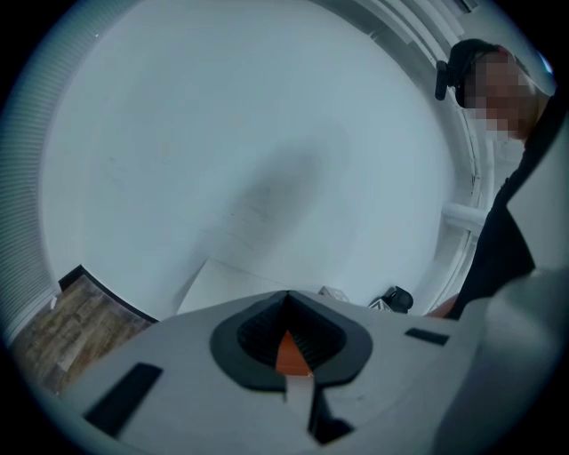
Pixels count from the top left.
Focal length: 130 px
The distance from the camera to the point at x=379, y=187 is 64.1 cm.
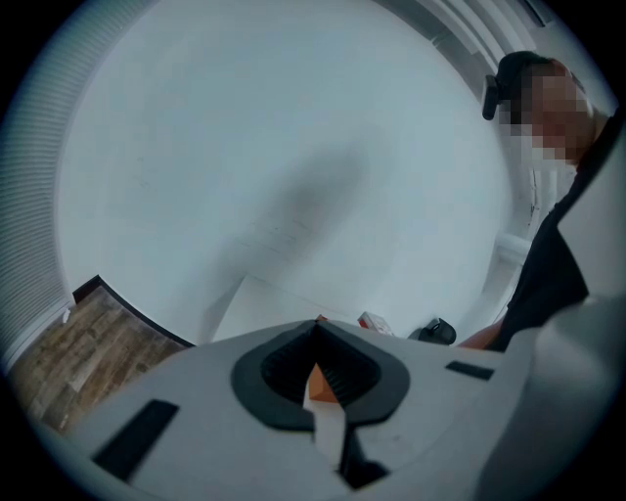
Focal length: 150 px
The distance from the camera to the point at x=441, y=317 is 97.5 cm.
